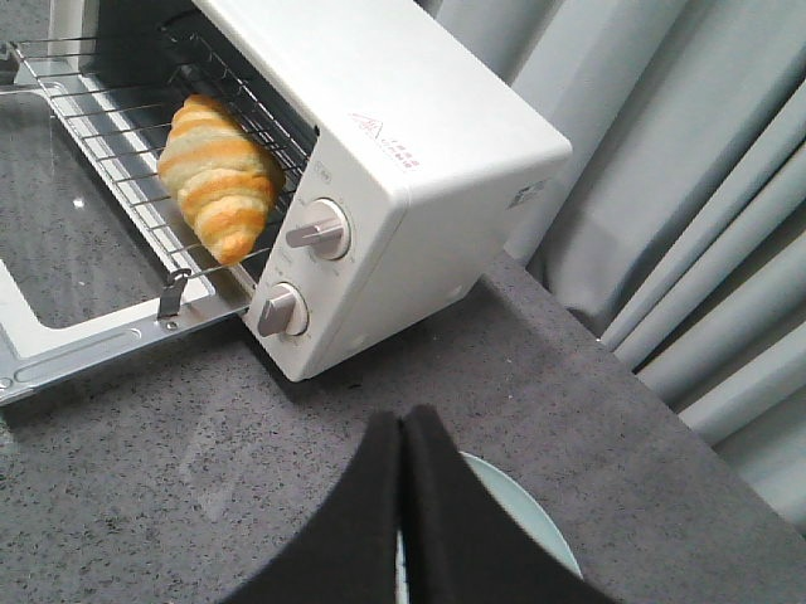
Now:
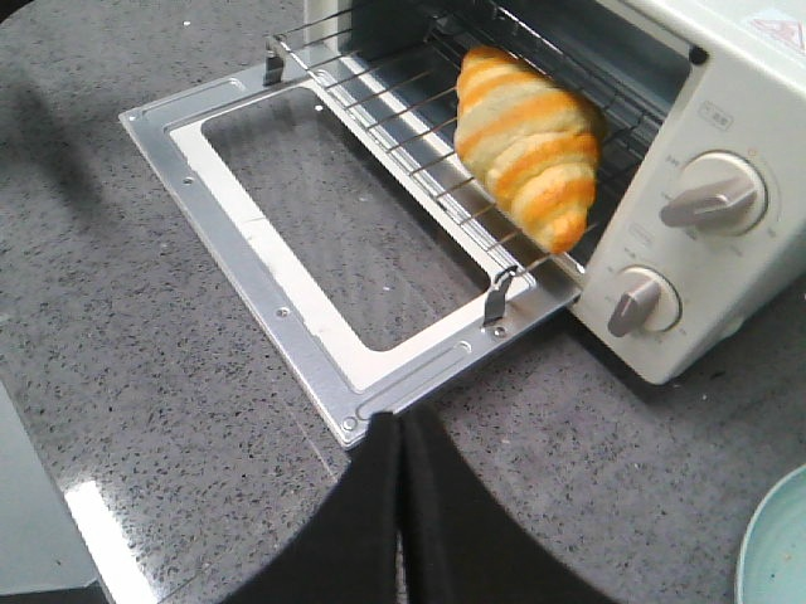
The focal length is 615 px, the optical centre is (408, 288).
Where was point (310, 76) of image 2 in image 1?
[39, 84]
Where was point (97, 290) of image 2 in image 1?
out of view
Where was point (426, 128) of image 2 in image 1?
[144, 148]
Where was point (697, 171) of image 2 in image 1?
[313, 211]
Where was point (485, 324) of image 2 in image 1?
[159, 317]
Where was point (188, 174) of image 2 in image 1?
out of view
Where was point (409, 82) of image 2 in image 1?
[141, 108]
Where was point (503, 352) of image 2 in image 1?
[175, 347]
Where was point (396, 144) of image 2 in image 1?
[112, 155]
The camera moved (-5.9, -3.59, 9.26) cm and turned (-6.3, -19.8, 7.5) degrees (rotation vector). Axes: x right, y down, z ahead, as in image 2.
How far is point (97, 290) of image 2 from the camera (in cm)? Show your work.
Same point in image 1: out of view, so can't triangulate
Depth by eye ≈ 37.8 cm
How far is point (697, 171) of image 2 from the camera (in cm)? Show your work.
Same point in image 1: (313, 211)
Lens distortion: small
Without the rotation = (313, 211) rotated by (6.3, 19.8, -7.5) degrees = (513, 139)
Shift in x = 513 − 697 = -184 px
Pixels from centre = 513 − 408 = 105 px
Depth = (focal length × move right − pixels from centre × move ahead) ÷ shift = (615 × (-5.9) − 105 × 9.26) ÷ (-184) = (-3628.5 − 972.3) ÷ (-184) = -4600.8 ÷ (-184) = 25.0 cm
